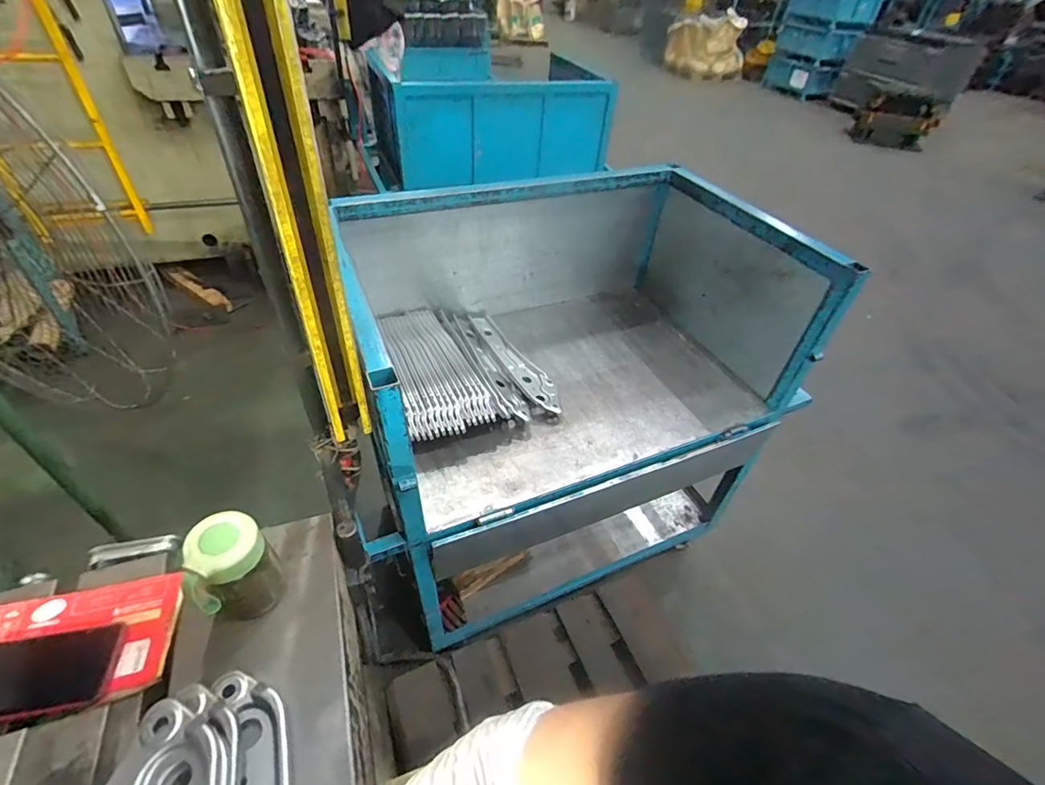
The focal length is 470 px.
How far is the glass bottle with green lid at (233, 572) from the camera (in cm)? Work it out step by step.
Endpoints: (233, 509), (233, 620)
True span ≈ 11.8 cm
Span in pixels = 620 − 509 = 111 px
Depth = focal length × true span ÷ span in pixels = 470 × 11.8 ÷ 111 = 50.0 cm
